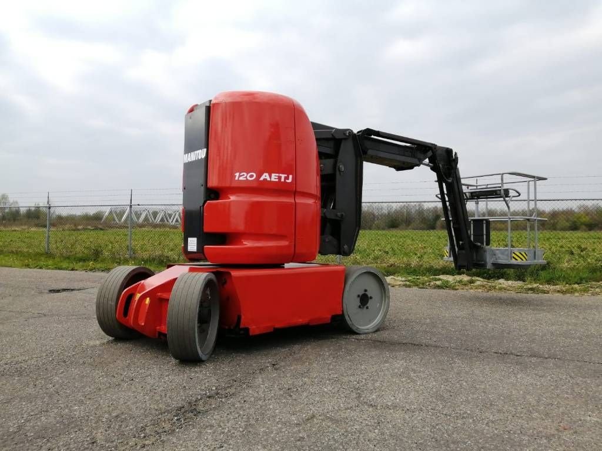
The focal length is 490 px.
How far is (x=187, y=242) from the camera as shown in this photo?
4.71 metres

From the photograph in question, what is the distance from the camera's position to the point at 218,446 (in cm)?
251

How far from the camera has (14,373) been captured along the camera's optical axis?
3736 millimetres

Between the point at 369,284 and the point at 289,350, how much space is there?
1.38m

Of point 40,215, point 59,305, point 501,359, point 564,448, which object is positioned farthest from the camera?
point 40,215

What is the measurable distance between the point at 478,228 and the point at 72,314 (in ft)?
20.3

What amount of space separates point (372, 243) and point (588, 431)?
13.1 metres

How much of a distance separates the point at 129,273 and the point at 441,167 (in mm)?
4265

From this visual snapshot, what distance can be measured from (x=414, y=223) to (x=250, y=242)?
9590 mm

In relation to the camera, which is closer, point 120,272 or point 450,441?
point 450,441

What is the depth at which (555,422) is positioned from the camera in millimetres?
2809

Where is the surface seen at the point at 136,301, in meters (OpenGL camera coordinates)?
(-1.45, -0.67, -4.34)

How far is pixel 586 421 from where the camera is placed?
2.81 meters

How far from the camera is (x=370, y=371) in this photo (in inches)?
149

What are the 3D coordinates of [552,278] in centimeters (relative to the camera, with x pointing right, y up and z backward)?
(473, -100, -923)

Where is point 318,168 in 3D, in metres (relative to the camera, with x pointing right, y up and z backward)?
(0.18, 0.59, -5.11)

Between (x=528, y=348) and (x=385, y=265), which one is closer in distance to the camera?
(x=528, y=348)

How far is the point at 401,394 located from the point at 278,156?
2.40 metres

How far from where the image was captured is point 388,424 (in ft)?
9.07

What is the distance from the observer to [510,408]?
3021 millimetres

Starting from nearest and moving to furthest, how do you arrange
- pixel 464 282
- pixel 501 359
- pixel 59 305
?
pixel 501 359, pixel 59 305, pixel 464 282

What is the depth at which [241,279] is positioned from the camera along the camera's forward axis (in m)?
4.27

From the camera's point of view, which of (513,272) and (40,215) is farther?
(40,215)
